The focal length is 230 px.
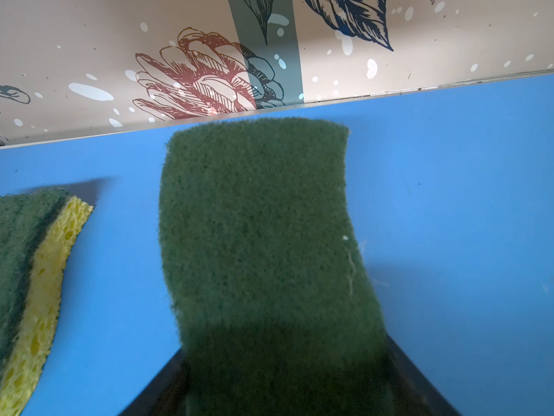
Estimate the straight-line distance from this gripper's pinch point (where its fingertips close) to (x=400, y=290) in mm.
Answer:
55

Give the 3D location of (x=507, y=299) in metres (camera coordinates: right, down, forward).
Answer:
(0.101, 0.037, 0.096)

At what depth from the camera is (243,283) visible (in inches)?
2.91

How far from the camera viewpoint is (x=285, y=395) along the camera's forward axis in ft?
0.224

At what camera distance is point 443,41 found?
326 millimetres

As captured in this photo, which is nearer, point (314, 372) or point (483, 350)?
point (314, 372)

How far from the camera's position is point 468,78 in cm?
36.5

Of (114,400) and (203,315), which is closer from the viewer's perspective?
(203,315)

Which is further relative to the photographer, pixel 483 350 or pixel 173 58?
pixel 173 58

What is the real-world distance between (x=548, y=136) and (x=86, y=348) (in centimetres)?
27.4

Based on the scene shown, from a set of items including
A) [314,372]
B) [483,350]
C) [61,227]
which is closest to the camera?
[314,372]

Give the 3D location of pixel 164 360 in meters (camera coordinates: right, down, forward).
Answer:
(-0.052, 0.066, 0.113)

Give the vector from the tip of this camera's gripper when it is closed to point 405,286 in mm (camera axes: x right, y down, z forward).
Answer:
(56, -14, 11)

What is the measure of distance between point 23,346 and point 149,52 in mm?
384

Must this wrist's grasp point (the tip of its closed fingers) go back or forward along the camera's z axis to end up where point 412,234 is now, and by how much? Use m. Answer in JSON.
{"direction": "forward", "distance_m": 0.020}

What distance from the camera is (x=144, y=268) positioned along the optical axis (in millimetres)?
136

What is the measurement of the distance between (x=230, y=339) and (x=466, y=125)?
172 millimetres

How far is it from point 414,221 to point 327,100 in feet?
1.136

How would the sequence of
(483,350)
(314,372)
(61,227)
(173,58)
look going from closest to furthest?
(314,372), (483,350), (61,227), (173,58)

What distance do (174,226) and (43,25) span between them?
1.525ft

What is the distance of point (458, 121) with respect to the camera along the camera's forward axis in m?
0.141

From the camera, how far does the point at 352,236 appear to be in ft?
0.247

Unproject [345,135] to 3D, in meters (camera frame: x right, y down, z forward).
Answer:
(0.025, -0.025, 0.083)

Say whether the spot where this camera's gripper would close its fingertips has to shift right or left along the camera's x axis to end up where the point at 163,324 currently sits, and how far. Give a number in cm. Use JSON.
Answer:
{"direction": "left", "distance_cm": 6.1}

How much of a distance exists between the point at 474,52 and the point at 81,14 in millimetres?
572

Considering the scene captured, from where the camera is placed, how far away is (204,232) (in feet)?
0.255

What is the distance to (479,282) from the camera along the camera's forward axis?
3.98 inches
